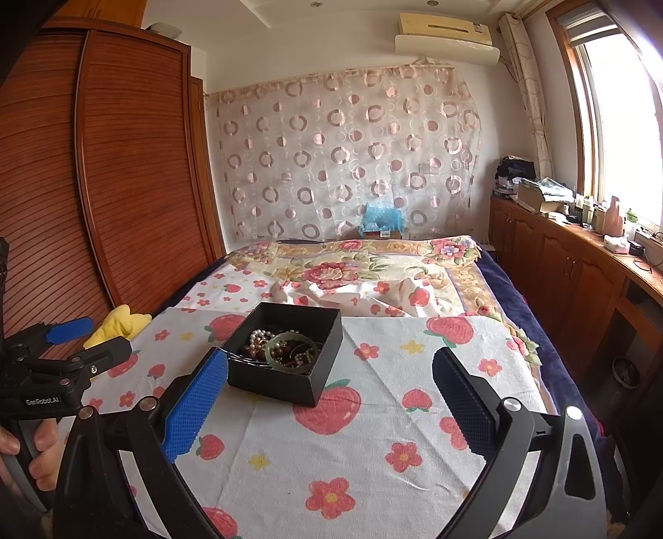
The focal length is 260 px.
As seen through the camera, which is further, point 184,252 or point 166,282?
point 184,252

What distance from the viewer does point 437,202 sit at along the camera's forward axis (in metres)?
1.904

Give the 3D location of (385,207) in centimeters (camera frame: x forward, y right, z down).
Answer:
(203.7, 46.1, -60.5)

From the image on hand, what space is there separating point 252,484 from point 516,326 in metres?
0.891

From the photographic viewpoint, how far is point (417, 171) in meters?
1.844

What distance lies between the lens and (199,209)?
1269 mm

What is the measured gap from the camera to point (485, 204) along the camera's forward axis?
1.835 meters

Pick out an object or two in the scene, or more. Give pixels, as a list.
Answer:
- green bangle [291, 350]

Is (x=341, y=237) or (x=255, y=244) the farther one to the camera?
(x=341, y=237)

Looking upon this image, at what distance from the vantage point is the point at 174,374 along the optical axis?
318 millimetres

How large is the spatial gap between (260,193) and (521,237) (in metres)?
2.132

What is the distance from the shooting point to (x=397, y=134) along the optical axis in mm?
1741

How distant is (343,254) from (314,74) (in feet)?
5.142

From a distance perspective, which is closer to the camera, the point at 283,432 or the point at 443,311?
the point at 283,432

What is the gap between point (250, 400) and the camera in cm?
28.1

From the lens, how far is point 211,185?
2088 mm

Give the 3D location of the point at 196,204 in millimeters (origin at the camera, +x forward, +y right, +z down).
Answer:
(1228, -739, -414)

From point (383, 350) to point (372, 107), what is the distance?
1986 millimetres
